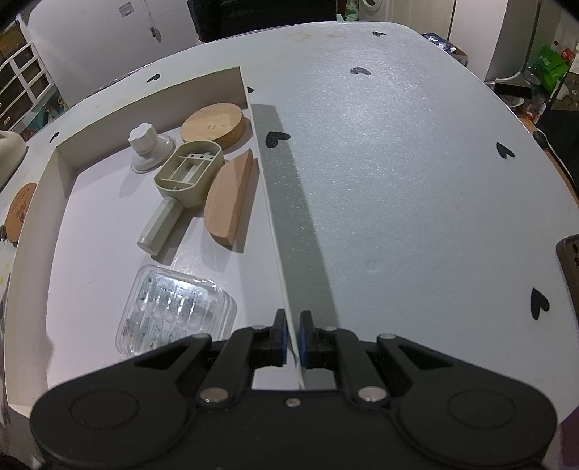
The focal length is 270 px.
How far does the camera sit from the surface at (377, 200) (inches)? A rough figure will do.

8

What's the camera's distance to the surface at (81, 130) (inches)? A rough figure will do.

9

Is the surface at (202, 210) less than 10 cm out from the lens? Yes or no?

No.

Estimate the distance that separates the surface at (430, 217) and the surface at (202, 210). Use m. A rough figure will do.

0.18

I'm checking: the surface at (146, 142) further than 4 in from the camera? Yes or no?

Yes.

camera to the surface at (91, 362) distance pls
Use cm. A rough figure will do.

16

